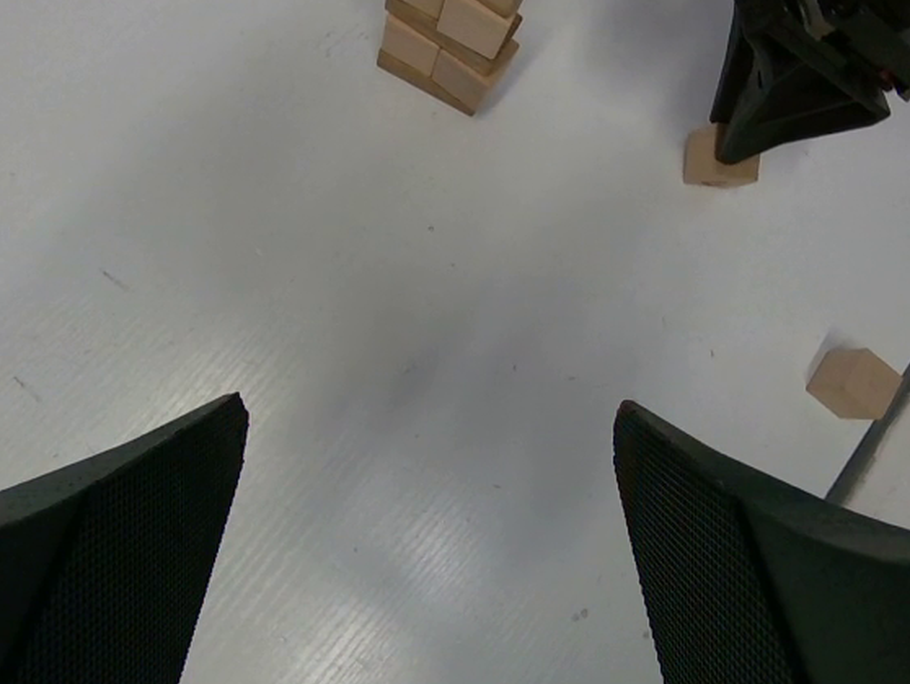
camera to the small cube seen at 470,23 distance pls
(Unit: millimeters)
Looks like 277 millimeters.
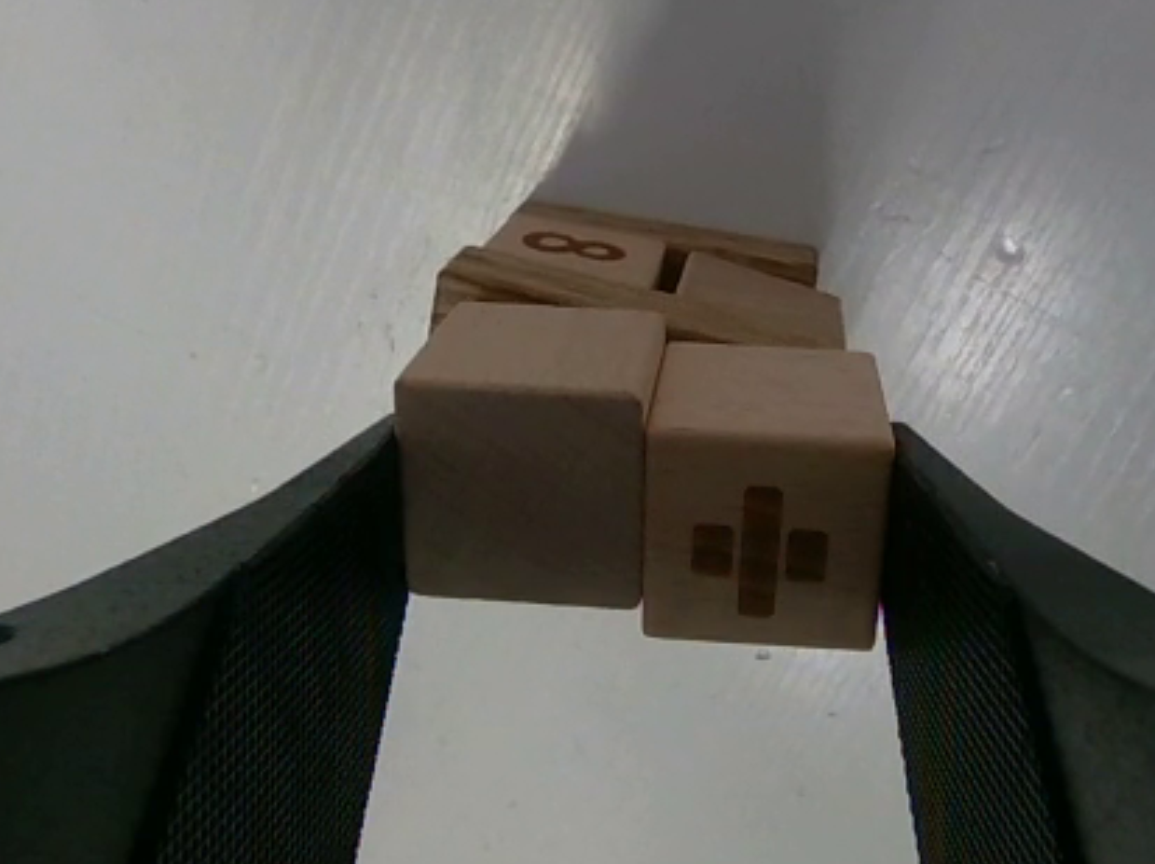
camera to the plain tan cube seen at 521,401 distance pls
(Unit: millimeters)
Looks like 130 millimeters.
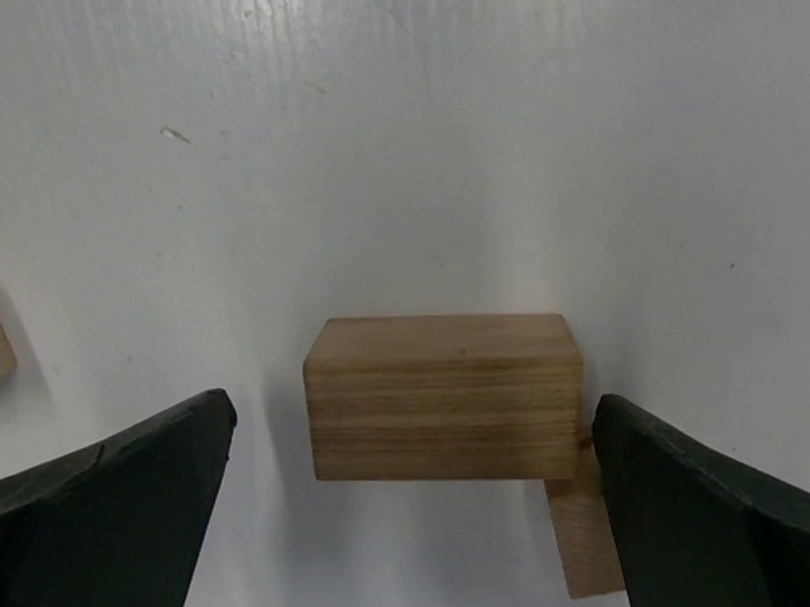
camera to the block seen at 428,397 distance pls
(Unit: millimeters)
Looks like 137 millimeters.
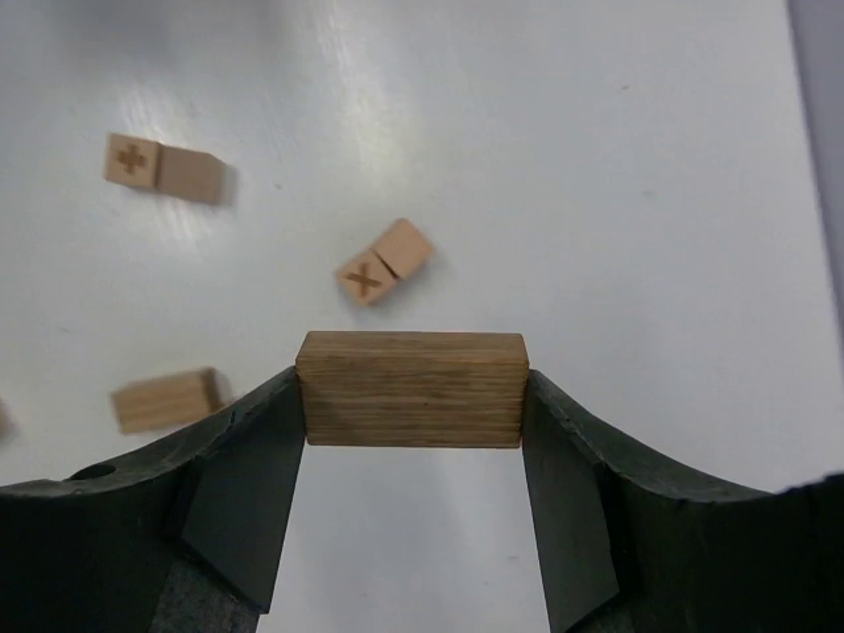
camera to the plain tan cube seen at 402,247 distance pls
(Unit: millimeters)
Looks like 339 millimeters.
